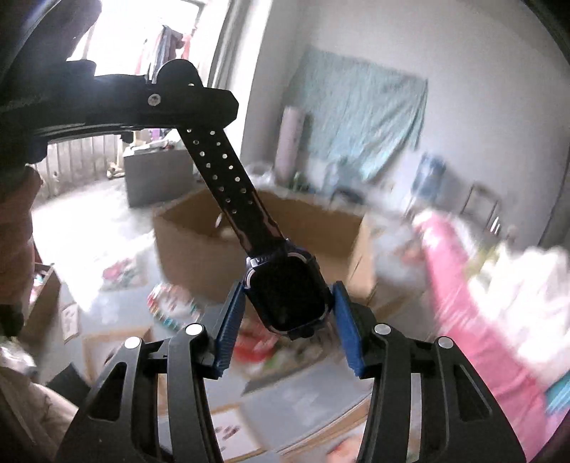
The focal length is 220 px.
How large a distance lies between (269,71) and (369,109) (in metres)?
0.985

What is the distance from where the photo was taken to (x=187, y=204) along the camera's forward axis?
0.361m

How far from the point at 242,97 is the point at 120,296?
1804 millimetres

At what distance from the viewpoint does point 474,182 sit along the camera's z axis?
1.484m

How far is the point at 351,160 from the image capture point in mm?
1996

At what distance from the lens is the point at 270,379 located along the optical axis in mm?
246

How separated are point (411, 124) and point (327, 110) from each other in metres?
0.823

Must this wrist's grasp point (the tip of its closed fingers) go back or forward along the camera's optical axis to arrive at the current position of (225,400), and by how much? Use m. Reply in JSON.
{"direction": "forward", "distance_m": 0.077}

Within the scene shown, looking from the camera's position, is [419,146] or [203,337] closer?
[203,337]

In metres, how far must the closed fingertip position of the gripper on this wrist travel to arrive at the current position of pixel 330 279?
0.320

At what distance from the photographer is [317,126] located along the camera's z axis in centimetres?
198.3

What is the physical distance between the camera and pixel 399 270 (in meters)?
0.473

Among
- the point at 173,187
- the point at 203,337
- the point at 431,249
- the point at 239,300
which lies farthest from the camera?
the point at 173,187

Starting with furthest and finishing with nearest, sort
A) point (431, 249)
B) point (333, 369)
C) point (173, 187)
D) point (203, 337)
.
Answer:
point (173, 187), point (431, 249), point (333, 369), point (203, 337)

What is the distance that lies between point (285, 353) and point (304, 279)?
8.85 inches

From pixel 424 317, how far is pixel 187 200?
19.85 inches

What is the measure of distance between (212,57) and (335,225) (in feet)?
6.117

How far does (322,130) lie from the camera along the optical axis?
1980mm

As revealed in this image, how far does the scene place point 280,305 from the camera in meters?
0.114

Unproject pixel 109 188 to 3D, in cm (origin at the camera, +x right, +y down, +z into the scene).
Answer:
(-179.6, -45.9, 158.8)

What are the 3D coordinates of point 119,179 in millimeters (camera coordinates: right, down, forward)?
(-1870, -606, 1797)

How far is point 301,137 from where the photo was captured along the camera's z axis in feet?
6.881

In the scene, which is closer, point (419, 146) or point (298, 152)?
point (419, 146)

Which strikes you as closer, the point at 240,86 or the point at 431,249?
the point at 431,249

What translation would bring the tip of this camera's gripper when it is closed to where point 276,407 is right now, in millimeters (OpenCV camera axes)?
(-18, 179, 81)

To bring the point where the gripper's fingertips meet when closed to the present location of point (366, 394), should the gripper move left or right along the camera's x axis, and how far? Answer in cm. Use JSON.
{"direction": "right", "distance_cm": 10.3}

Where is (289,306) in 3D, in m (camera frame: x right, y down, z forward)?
(-0.001, 0.038, 0.114)
